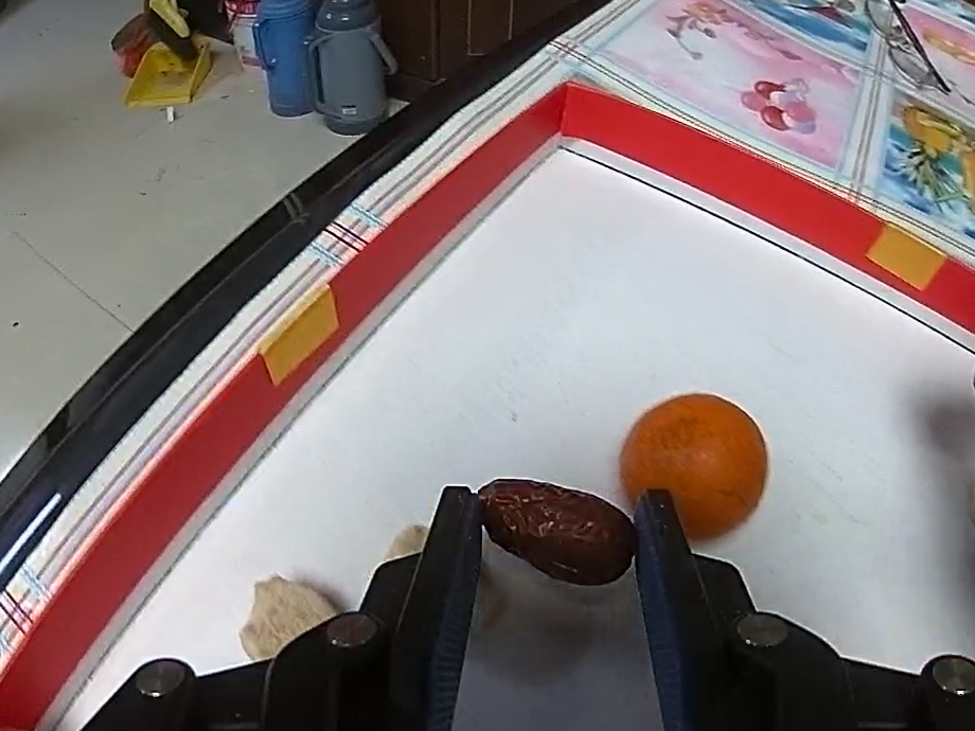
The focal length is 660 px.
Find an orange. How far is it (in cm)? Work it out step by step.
Pixel: (696, 450)
Endpoints: (634, 423), (757, 500)
Size in the image = √((757 − 634)² + (500 − 423)²) = 145 px
Actual size ≈ 3.0 cm
Distance from the camera = focal length × actual size ÷ size in the image = 660 × 3.0 ÷ 145 = 13.7 cm
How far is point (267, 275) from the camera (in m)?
0.177
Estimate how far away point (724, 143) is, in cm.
19.8
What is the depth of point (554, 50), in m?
0.263
